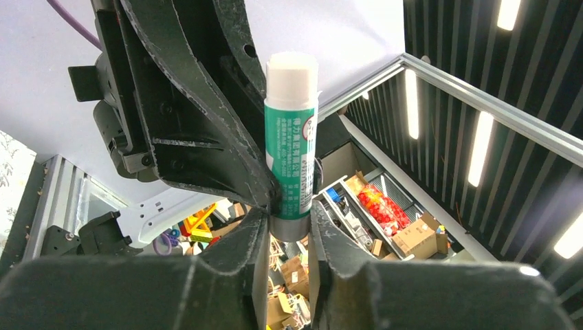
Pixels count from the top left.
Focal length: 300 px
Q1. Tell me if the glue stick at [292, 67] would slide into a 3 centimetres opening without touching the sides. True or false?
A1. true

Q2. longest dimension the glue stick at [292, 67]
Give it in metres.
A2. 0.078 metres

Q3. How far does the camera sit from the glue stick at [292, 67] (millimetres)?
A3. 96 millimetres

